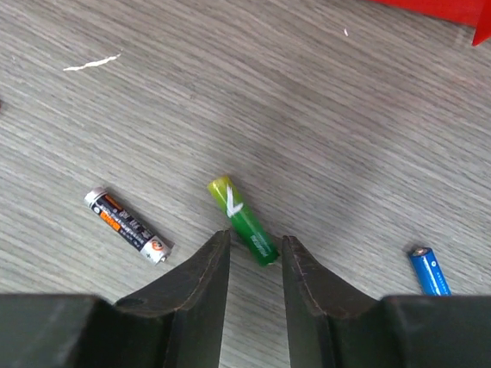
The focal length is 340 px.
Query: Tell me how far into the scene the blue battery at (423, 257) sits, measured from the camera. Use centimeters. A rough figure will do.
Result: About 14 cm from the camera.
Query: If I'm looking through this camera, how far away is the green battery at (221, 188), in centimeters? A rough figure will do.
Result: Its depth is about 15 cm.
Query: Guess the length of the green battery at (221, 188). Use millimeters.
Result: I'd put the green battery at (221, 188) at 44 mm.
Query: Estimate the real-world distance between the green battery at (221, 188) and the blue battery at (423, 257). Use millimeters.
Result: Somewhere around 90 mm.
